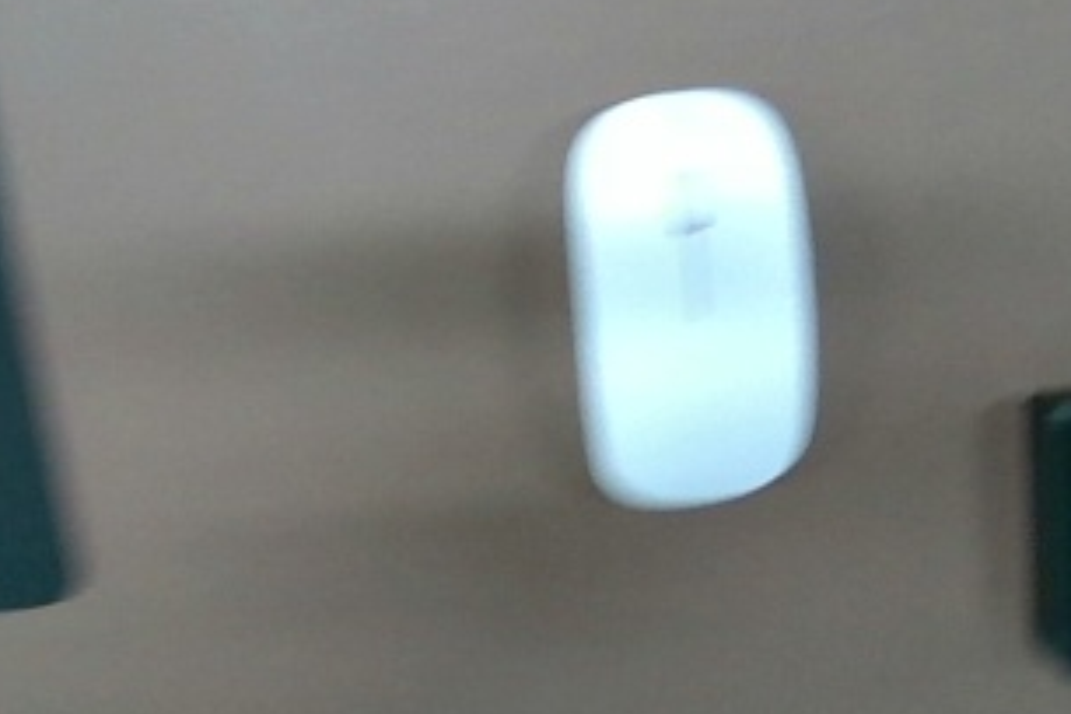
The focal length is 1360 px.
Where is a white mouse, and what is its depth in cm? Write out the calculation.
Pixel: (684, 190)
Edge pixels: (678, 94), (709, 502)
Span in pixels = √((709 − 678)² + (502 − 94)²) = 409 px
Actual span ≈ 11.3 cm
Distance from the camera = focal length × actual span / span in pixels = 1360 × 11.3 / 409 = 37.6 cm
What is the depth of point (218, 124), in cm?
35.8
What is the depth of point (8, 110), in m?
0.355
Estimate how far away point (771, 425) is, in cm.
37.2
